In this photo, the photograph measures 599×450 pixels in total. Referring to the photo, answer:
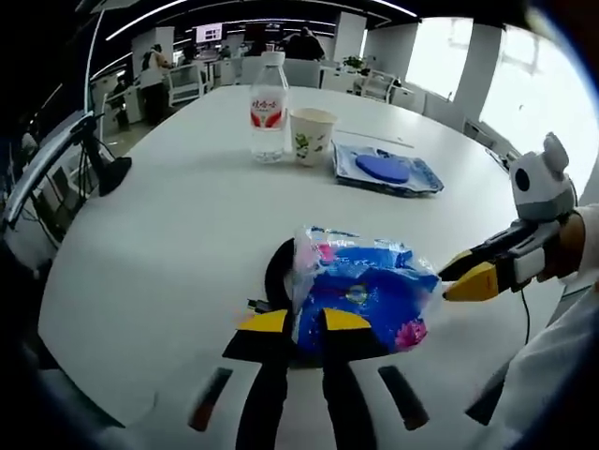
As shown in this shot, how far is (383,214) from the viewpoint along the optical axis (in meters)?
0.257

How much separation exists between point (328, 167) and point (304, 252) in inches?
8.26

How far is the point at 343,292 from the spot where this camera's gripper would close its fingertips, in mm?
33

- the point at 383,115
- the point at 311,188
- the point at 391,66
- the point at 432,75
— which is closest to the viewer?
the point at 311,188

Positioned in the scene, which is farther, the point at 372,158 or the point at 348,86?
the point at 348,86

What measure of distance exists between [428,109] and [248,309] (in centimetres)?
158.7

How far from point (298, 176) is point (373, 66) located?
608.0cm

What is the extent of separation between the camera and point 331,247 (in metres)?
0.155

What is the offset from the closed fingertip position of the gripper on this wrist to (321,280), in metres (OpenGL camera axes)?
(0.013, 0.012, -0.004)

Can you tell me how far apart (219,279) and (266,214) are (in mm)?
96

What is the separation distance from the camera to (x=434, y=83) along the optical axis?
2286 millimetres

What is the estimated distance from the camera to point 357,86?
2.601 metres

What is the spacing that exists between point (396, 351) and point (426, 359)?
48 millimetres

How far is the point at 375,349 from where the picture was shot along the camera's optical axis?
7.0cm

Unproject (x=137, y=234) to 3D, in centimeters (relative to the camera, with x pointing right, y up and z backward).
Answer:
(-21.3, -1.5, -18.3)

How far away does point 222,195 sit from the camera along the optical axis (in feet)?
0.802

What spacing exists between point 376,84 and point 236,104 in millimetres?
2997

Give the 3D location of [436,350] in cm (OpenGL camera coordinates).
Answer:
(13.5, -13.0, -13.8)

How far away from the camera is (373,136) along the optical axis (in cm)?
44.9

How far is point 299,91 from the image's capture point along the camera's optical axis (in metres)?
0.723

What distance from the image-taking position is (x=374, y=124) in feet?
1.723

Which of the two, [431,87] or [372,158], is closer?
[372,158]

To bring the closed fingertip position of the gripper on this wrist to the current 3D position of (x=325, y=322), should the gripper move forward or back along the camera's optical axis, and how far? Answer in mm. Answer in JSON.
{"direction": "back", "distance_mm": 27}

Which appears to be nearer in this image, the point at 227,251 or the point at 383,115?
the point at 227,251

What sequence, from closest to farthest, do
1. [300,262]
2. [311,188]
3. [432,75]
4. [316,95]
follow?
[300,262] < [311,188] < [316,95] < [432,75]

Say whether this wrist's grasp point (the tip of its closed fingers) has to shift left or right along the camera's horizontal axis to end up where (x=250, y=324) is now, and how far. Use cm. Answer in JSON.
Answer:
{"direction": "left", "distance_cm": 2.5}

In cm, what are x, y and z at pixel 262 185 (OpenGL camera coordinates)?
(-5.9, 5.2, -26.7)
